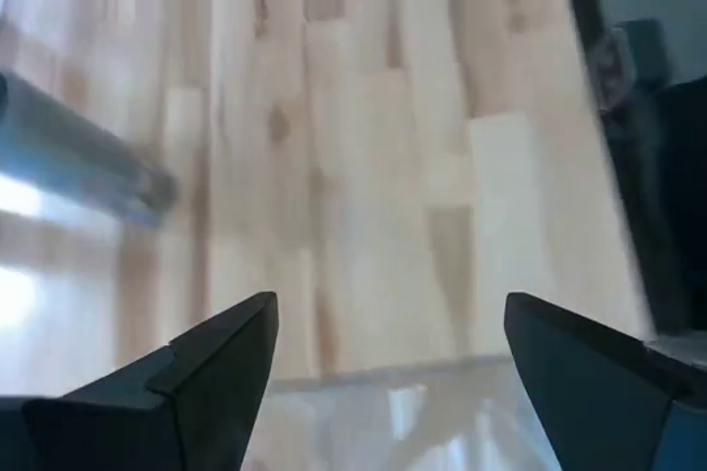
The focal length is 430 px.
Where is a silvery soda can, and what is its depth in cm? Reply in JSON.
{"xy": [8, 130], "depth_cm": 22.7}
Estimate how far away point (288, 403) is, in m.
0.312
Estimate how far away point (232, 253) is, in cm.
34.7
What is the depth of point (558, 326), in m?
0.084
